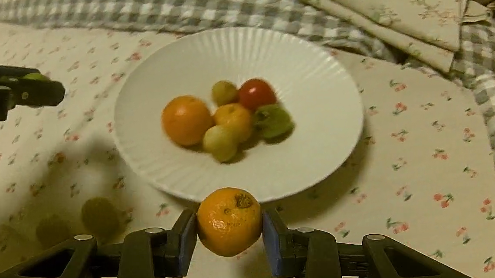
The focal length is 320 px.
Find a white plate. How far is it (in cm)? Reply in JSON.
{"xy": [316, 81], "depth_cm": 29.1}
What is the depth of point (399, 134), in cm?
26.8
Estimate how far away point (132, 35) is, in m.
0.404
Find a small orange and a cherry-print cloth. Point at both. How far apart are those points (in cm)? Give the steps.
Small orange: at (229, 221), depth ≈ 12.6 cm
Cherry-print cloth: at (426, 164), depth ≈ 24.0 cm
Offset in the image plane ≈ 16.7 cm
Depth offset = 24.0 − 12.6 = 11.4 cm
Distance = √(offset in the image plane² + depth offset²) = √(16.7² + 11.4²) = 20.2 cm
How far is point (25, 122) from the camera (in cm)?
31.3
